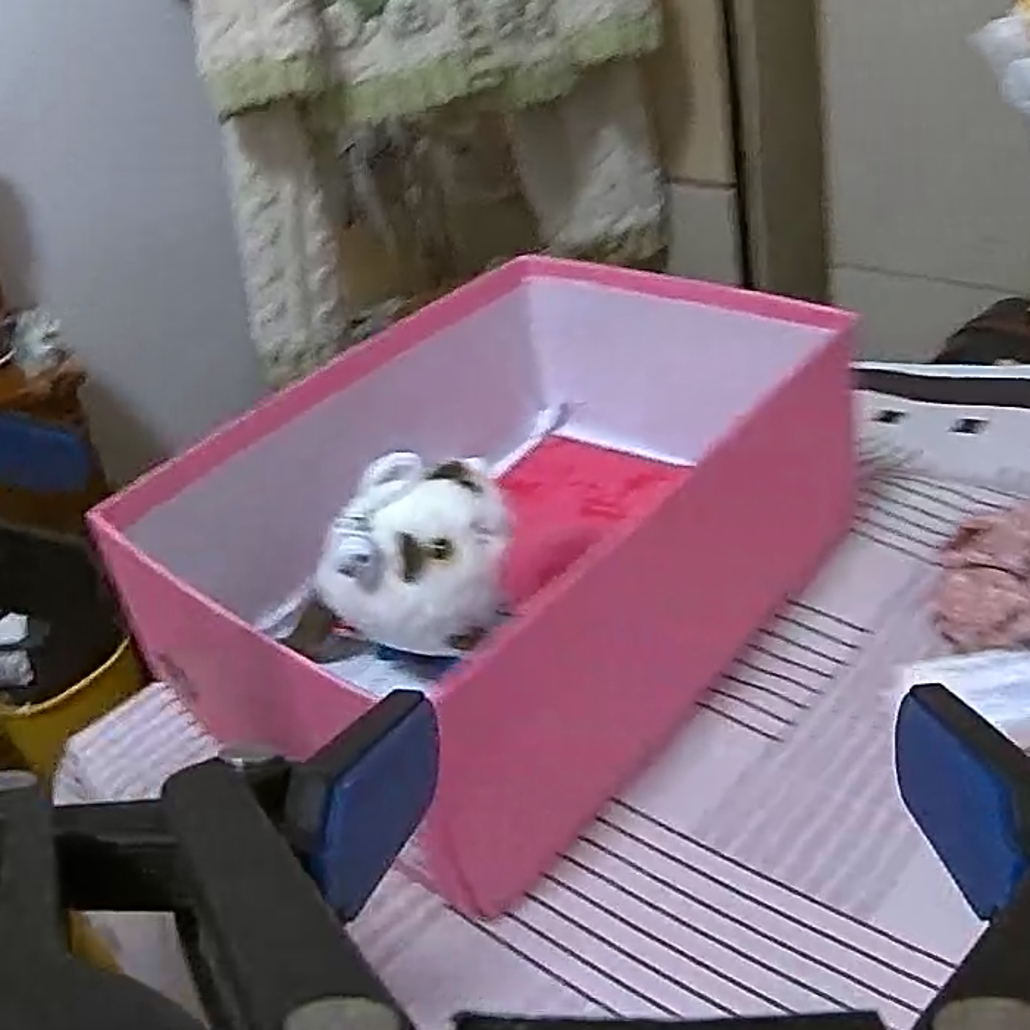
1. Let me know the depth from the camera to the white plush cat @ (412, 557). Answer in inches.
16.8 inches
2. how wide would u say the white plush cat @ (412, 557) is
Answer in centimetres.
7.3 centimetres
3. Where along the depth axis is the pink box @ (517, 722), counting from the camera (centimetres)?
35.3 centimetres
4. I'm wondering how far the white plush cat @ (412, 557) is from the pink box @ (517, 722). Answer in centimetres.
10.3 centimetres
